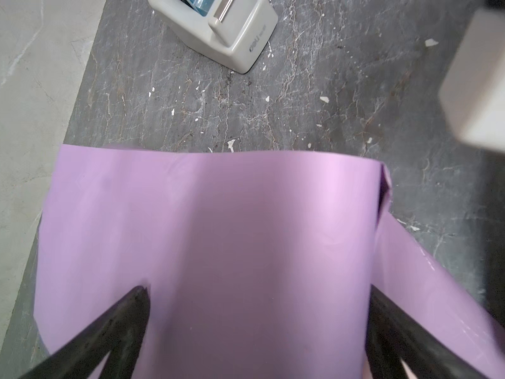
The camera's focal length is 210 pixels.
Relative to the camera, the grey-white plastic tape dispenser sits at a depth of 6 inches.
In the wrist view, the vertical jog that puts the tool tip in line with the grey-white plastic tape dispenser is 4 inches up.
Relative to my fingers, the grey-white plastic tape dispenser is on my left.
